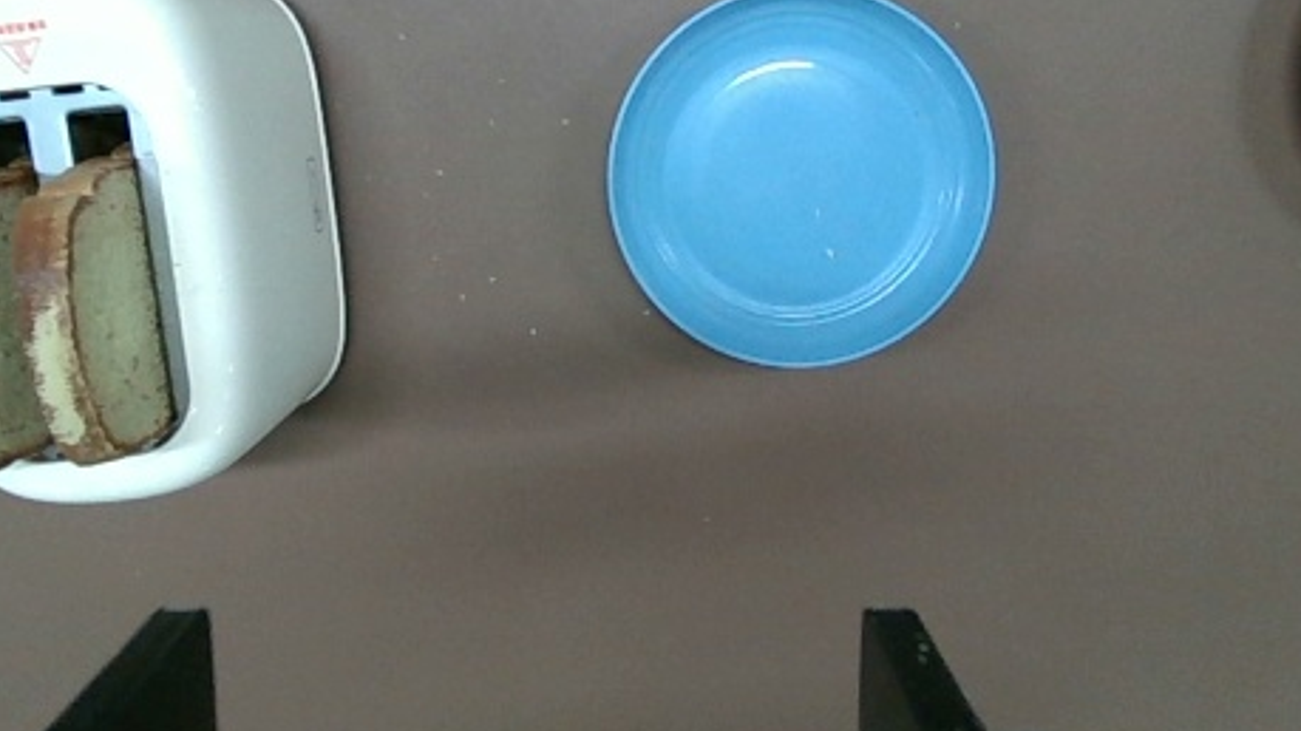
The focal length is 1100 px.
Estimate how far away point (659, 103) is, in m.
0.572
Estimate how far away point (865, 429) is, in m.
0.603
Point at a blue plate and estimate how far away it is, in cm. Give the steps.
Location: (800, 162)
Endpoints: (610, 175), (993, 175)
Span in pixels = 993 − 610 = 383 px
Physical span ≈ 19.7 cm
Distance = focal length × physical span ÷ span in pixels = 1100 × 19.7 ÷ 383 = 56.6 cm
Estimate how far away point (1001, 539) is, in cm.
60.8
